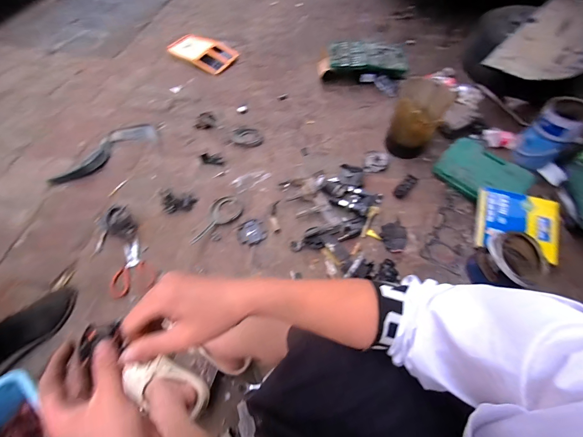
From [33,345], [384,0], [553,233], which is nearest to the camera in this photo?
[33,345]

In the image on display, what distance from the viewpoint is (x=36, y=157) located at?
108.1 centimetres

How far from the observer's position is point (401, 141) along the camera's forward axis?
3.557ft

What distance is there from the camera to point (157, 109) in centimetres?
131.2

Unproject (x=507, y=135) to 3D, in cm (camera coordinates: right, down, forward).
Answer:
(91.2, -35.0, 118.8)

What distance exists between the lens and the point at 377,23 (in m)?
1.596

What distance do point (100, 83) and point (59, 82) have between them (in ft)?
0.619

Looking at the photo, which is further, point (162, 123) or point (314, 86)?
point (314, 86)

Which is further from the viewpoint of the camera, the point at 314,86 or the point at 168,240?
the point at 314,86

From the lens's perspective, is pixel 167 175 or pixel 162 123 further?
pixel 162 123

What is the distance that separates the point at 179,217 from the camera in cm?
102.5

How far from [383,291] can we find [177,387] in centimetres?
57.2

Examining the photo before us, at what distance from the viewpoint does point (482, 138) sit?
1.232m

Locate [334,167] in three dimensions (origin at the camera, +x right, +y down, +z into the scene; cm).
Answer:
(17.8, -20.9, 115.6)

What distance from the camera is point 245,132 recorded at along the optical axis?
1.219m

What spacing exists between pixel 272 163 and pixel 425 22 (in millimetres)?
1240

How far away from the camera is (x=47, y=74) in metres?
1.391

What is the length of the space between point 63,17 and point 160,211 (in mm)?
1445

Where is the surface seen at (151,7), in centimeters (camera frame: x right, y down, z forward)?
(-83.9, -126.8, 172.6)

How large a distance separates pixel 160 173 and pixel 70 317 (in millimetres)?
553

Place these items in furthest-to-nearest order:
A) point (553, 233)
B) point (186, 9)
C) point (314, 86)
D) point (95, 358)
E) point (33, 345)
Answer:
point (186, 9) > point (314, 86) > point (553, 233) > point (33, 345) > point (95, 358)

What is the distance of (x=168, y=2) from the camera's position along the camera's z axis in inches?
67.57

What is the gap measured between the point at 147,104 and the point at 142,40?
1.776ft
